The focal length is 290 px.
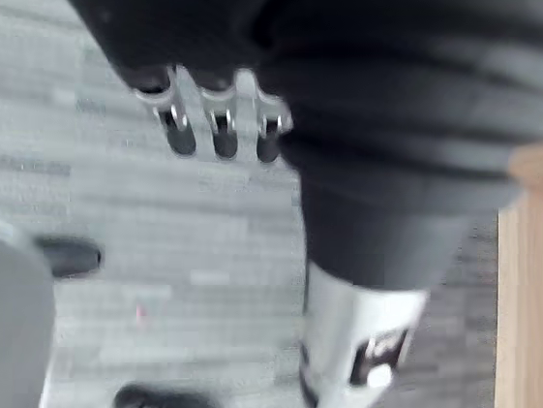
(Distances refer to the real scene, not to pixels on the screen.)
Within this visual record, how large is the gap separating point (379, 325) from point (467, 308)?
3.012 feet

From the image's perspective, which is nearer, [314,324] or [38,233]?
[314,324]

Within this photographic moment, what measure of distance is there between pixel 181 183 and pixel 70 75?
0.269 meters

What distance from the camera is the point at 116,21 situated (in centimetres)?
6.2

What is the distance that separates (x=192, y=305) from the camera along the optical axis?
561 mm

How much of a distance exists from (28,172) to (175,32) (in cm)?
58.7

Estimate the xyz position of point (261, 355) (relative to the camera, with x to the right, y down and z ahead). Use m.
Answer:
(-0.020, 0.313, 0.595)

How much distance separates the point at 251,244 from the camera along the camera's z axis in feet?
1.996

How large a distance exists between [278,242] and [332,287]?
564 mm

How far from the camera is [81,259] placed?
49.4cm

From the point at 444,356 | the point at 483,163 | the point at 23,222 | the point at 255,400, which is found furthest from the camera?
the point at 444,356

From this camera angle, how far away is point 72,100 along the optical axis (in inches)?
20.81

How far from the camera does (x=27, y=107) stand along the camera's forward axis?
1.659ft

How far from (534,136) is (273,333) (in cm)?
62.2

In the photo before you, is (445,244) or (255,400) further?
(255,400)

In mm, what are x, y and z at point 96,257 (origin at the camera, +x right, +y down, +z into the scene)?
(-309, 94, 509)

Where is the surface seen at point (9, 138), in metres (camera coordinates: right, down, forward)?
(-0.443, -0.111, 0.492)

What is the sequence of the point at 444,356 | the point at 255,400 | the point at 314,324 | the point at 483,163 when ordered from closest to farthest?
the point at 483,163
the point at 314,324
the point at 255,400
the point at 444,356

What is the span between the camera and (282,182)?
644 millimetres

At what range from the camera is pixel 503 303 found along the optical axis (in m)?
0.810

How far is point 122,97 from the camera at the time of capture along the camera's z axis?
0.555m

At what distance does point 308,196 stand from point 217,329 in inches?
22.67
